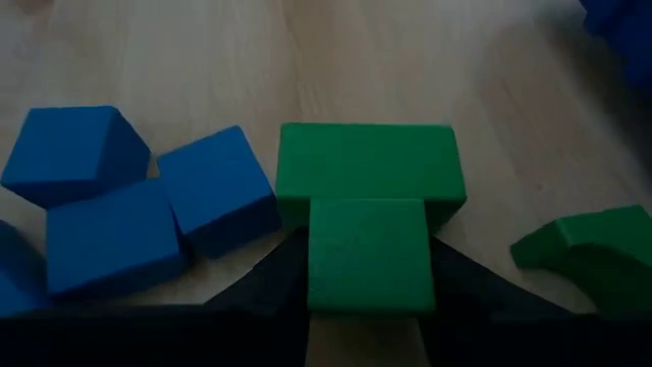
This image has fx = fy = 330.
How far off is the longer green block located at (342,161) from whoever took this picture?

9.7 cm

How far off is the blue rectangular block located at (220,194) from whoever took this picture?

10.3 cm

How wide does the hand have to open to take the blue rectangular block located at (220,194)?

2.9 cm

